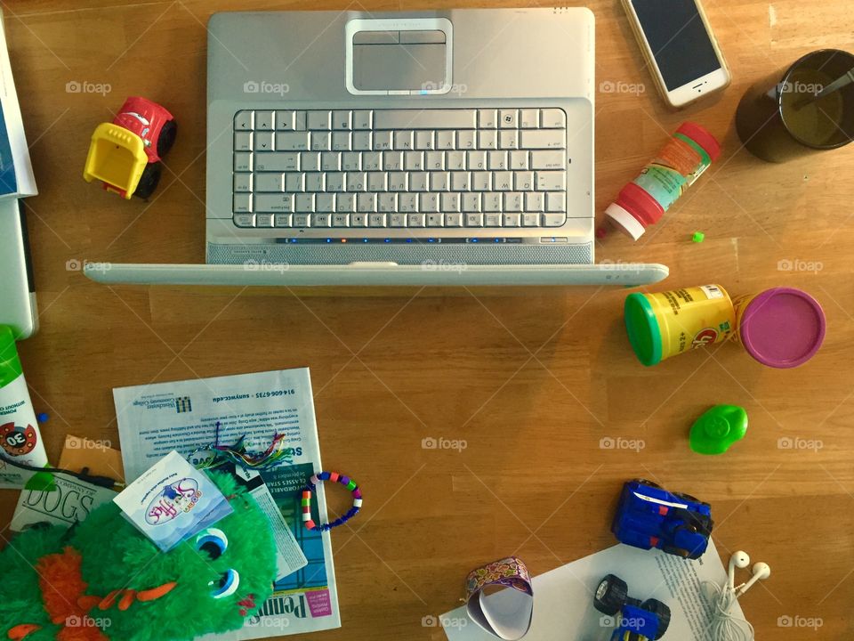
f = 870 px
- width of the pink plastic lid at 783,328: 70 mm
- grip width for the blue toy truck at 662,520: 50 mm
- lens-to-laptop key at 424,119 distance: 723 mm
